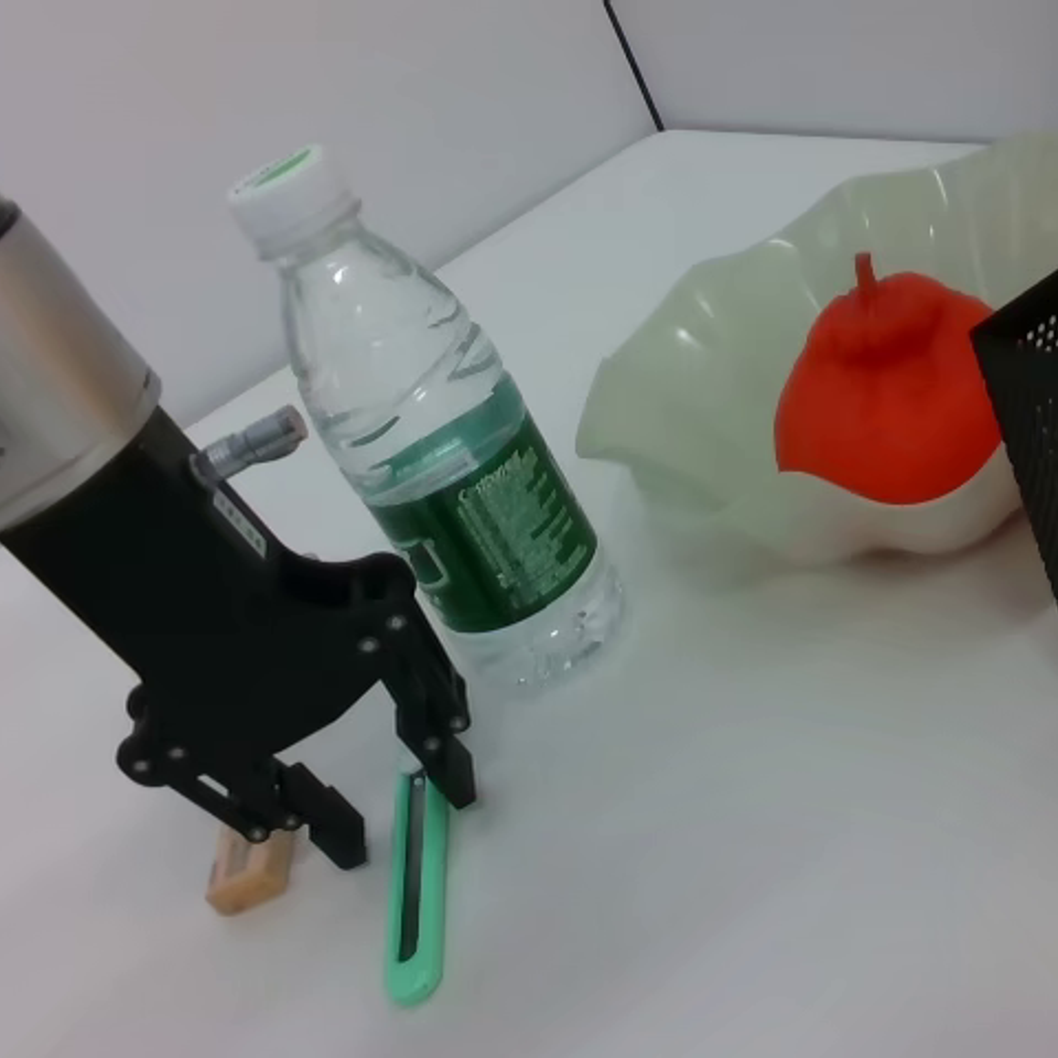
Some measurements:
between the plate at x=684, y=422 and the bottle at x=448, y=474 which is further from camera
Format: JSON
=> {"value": "plate"}
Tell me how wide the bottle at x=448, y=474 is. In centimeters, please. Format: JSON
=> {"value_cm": 5.7}
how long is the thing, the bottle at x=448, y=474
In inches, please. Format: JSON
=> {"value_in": 7.0}
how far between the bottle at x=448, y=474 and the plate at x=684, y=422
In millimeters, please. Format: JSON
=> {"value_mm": 118}
